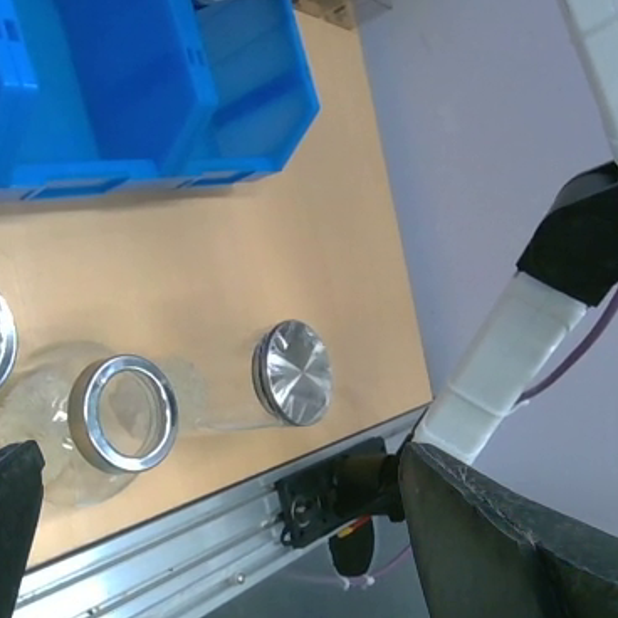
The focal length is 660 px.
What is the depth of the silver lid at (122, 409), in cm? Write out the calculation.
True span ≈ 6.6 cm
Opposite edges: (122, 356), (122, 472)
Span in the image = 472 - 356 = 116 px
Depth = focal length * true span / span in the image = 660 * 6.6 / 116 = 37.6 cm
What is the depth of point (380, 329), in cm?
82.0
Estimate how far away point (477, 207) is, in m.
0.84
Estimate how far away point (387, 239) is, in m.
0.86
